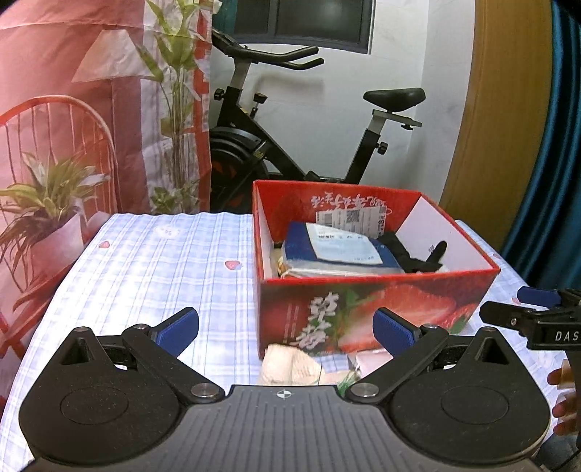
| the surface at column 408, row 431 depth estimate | 4 cm. |
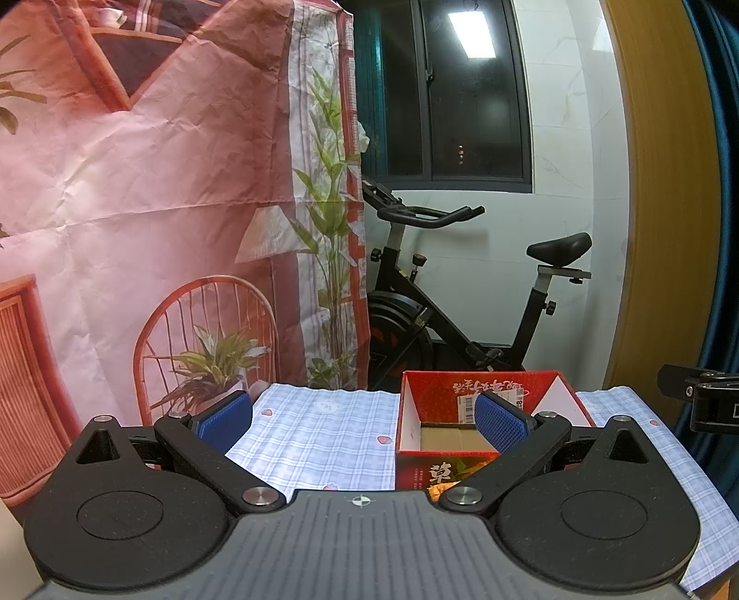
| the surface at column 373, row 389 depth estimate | 147 cm. |
